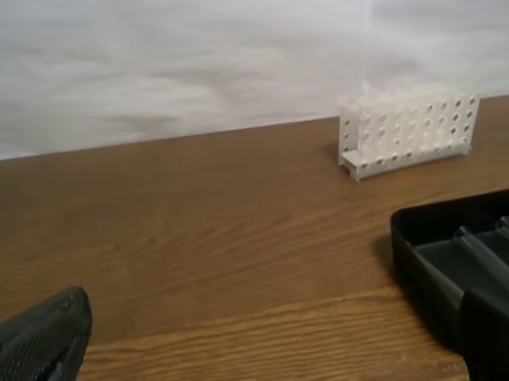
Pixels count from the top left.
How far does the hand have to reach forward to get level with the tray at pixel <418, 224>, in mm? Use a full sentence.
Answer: Along where the gripper points, the separation between its tips and the tray at pixel <418, 224> is 232 mm.
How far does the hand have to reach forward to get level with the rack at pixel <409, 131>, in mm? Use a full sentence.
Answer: Along where the gripper points, the separation between its tips and the rack at pixel <409, 131> is 393 mm.
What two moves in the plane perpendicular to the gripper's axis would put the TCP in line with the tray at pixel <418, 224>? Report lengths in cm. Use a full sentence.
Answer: The alignment correction needed for the tray at pixel <418, 224> in the tool frame is 12.4 cm to the right and 12.7 cm down.
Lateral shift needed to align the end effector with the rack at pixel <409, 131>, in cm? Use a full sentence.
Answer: Seen from the wrist camera, the rack at pixel <409, 131> is offset from the fingertips by 15.2 cm to the right.
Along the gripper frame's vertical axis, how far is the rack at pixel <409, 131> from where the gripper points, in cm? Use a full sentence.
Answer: The gripper's vertical error to the rack at pixel <409, 131>, expressed in its own frame, is 9.4 cm down.
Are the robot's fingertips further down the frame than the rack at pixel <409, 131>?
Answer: Yes.
